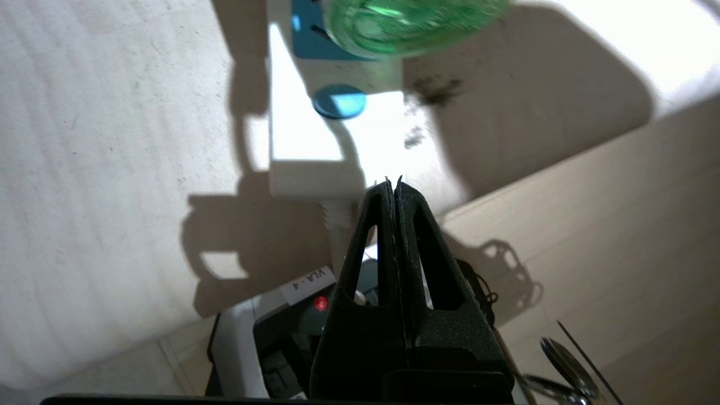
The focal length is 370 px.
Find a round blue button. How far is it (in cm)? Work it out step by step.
Position in the image: (338, 100)
Opposite edges: (313, 101), (365, 101)
Size in pixels = 365 - 313 = 52 px
Physical size ≈ 2.0 cm
Distance = focal length * physical size / size in pixels = 370 * 2.0 / 52 = 14.2 cm
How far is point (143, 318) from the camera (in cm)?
16.8
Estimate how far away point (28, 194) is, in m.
0.15
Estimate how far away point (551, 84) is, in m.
0.20
